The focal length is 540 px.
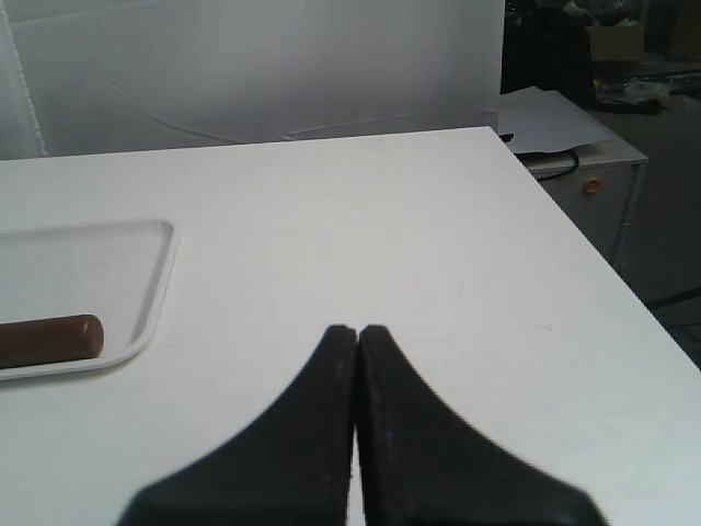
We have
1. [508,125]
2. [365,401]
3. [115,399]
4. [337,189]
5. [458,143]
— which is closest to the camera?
[365,401]

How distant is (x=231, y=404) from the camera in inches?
13.35

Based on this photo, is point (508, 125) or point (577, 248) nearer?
point (577, 248)

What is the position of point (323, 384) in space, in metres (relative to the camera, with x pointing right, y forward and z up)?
(-0.004, 0.088, -0.023)

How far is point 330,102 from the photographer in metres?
0.765

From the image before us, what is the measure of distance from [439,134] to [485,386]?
16.75 inches

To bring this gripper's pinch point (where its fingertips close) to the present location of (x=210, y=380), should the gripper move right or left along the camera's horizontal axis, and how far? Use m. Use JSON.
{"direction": "left", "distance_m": 0.092}

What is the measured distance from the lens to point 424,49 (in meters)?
0.729

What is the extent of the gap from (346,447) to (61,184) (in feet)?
2.072

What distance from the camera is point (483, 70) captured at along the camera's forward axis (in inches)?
29.18

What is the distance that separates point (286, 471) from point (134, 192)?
0.577m

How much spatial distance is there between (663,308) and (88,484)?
1.399 m

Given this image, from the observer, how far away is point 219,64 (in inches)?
28.51

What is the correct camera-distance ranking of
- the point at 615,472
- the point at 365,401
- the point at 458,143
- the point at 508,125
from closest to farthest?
the point at 365,401 < the point at 615,472 < the point at 458,143 < the point at 508,125

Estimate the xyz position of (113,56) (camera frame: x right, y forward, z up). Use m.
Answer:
(-0.304, 0.703, 0.240)

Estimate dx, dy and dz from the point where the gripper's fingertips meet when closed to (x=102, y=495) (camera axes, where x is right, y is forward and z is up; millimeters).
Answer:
(-133, 170, -102)

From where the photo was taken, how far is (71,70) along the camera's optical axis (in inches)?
27.78

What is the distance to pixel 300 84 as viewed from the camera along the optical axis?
751 mm

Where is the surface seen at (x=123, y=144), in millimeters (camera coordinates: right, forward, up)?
(-315, 757, 137)

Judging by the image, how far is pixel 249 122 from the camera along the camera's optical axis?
76.8 cm

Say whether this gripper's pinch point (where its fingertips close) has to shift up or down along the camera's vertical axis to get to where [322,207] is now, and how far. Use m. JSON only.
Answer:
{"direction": "up", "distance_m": 0.069}

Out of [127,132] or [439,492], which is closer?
[439,492]

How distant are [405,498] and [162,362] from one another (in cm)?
34.9

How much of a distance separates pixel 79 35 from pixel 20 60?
0.274 feet

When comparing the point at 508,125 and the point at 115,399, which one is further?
the point at 508,125

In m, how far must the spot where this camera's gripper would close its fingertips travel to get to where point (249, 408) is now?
0.236

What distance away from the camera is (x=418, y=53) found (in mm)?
731
